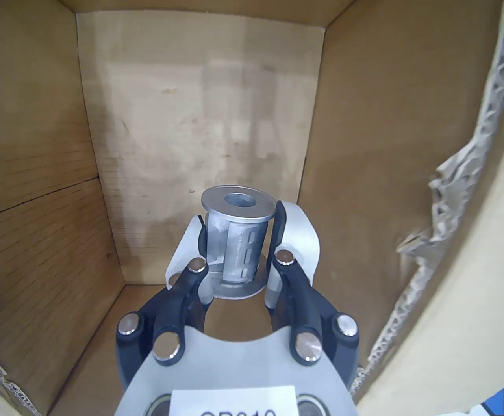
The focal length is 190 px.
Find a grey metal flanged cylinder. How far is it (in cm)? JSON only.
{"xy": [238, 216], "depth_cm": 9.7}
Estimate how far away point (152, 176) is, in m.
0.199
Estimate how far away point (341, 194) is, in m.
0.154
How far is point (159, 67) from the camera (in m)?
0.164
